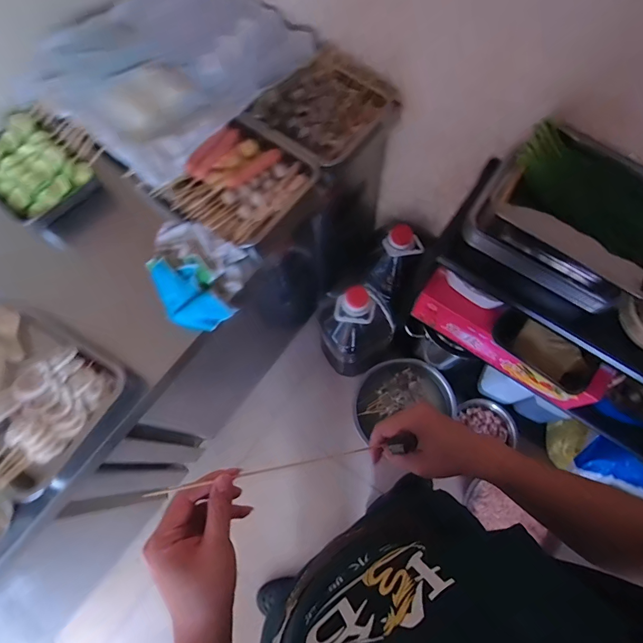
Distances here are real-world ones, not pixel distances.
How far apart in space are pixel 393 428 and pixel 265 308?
3.490 ft

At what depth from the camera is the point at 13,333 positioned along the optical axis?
0.792 meters

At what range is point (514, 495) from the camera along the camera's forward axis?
42.5 centimetres

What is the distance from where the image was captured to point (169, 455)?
133.8 cm

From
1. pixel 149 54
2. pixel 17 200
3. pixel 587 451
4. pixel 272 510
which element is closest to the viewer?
pixel 17 200

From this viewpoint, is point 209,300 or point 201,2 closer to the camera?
point 209,300

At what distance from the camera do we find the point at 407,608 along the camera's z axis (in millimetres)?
291

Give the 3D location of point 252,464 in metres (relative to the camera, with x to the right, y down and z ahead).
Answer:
(-0.258, 0.539, 1.439)

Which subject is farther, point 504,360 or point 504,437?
point 504,437

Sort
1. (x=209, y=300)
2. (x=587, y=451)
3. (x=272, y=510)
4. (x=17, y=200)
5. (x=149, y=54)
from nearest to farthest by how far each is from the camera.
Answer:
(x=209, y=300) → (x=17, y=200) → (x=149, y=54) → (x=587, y=451) → (x=272, y=510)

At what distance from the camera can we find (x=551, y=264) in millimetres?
762

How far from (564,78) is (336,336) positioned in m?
0.868

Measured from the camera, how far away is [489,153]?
94.6 centimetres

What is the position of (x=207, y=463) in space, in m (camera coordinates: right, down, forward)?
(-0.401, 0.508, 1.372)

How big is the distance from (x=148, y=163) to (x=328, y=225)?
55.2 centimetres

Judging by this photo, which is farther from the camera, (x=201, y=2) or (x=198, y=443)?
(x=198, y=443)

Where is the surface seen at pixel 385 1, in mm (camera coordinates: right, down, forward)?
(143, -698, 886)

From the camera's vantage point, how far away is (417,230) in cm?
136.3

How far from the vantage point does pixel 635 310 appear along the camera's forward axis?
0.759 metres

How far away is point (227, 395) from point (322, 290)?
0.524m

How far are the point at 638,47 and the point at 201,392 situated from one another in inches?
55.74

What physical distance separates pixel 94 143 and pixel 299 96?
18.27 inches

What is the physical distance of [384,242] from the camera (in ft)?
4.060
